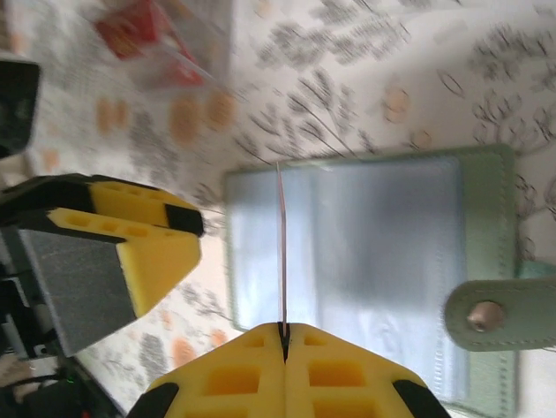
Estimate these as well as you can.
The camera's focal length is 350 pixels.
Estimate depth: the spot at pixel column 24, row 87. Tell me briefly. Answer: Measured from the camera, the spot at pixel column 24, row 87 is 154 mm away.
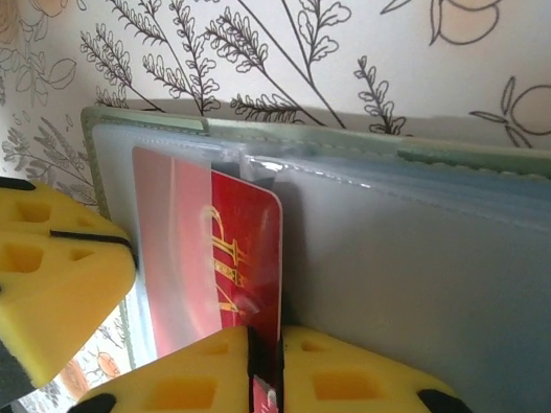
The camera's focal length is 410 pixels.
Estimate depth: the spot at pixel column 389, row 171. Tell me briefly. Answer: Measured from the camera, the spot at pixel column 389, row 171 is 70 mm away.
